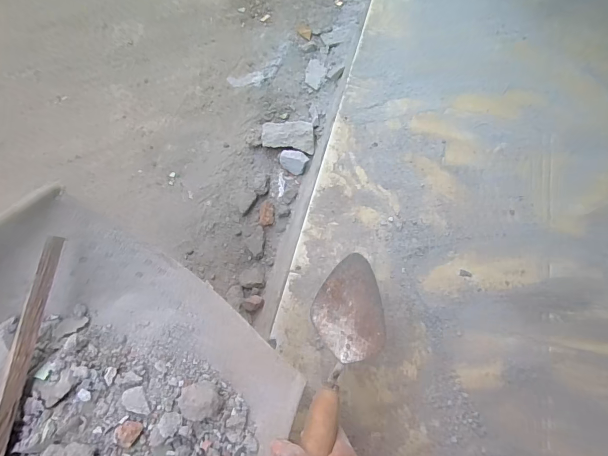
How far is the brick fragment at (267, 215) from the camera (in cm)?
78.9
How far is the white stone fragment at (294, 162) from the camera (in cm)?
82.4
